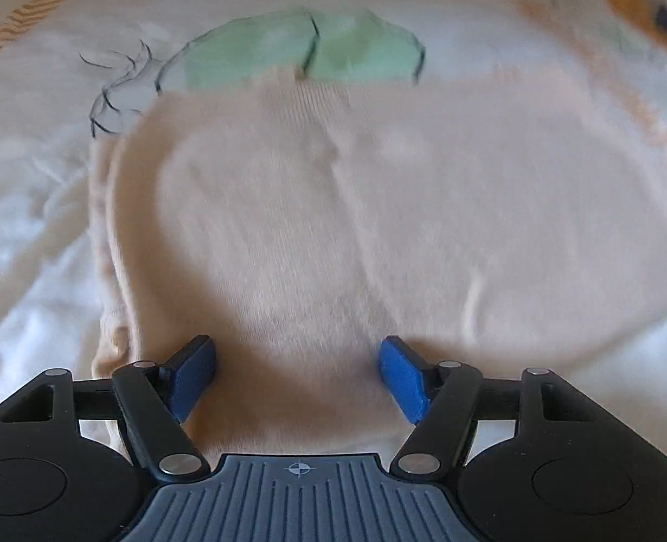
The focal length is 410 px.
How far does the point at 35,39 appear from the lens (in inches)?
12.43

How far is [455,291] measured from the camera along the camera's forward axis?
0.161 m

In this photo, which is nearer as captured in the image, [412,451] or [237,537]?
[237,537]

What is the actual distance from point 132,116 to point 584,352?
0.963 feet

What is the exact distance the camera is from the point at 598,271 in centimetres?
17.6

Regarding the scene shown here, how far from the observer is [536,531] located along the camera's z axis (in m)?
0.044

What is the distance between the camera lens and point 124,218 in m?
0.158

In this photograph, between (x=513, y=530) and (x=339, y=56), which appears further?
(x=339, y=56)

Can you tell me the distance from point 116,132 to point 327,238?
16.4 cm

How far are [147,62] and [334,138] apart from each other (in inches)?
8.14

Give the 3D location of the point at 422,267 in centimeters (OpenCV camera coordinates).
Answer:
(3.7, -0.1, 16.5)

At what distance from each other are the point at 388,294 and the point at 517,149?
14.3 centimetres

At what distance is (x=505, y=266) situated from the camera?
171 millimetres

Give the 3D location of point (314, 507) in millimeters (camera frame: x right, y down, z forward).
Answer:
(-2, 36, 53)

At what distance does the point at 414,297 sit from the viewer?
0.158 metres

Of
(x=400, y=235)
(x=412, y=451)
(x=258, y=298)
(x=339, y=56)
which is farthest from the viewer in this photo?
(x=339, y=56)

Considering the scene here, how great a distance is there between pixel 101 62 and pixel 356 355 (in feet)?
1.110

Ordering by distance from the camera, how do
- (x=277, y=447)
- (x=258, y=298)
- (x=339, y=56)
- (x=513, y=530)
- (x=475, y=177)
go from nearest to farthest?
1. (x=513, y=530)
2. (x=277, y=447)
3. (x=258, y=298)
4. (x=475, y=177)
5. (x=339, y=56)

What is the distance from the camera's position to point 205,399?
12.7cm

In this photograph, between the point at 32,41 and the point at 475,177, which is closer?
the point at 475,177

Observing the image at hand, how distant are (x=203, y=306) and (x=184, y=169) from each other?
8.0 centimetres

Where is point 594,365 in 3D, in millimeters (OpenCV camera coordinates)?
(113, 41, 143)

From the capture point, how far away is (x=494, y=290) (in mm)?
163
